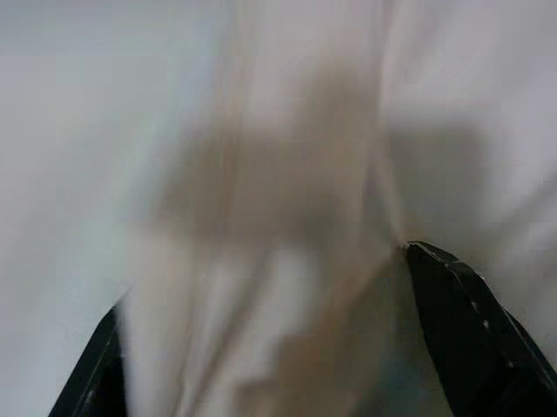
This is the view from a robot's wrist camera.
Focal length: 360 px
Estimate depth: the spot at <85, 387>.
About 64 mm.
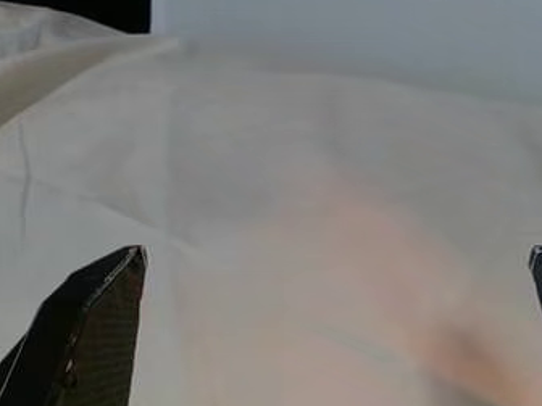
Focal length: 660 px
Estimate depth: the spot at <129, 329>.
About 100 mm.
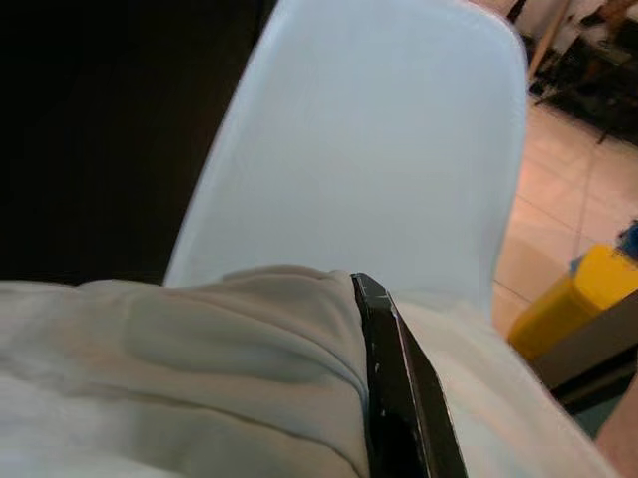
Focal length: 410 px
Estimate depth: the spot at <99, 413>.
About 80 mm.
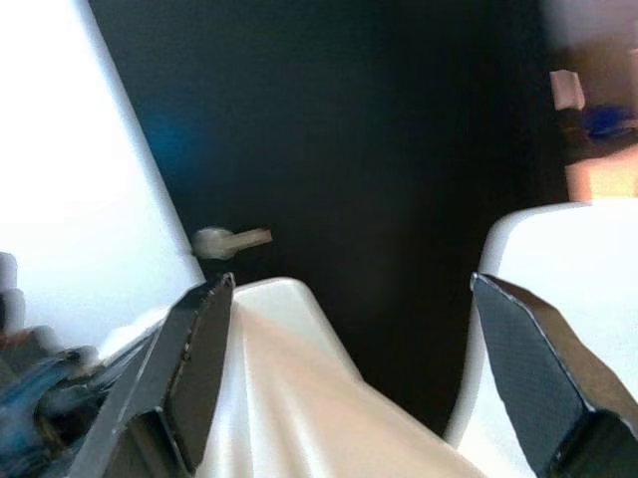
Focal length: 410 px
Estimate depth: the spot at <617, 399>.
About 67 mm.
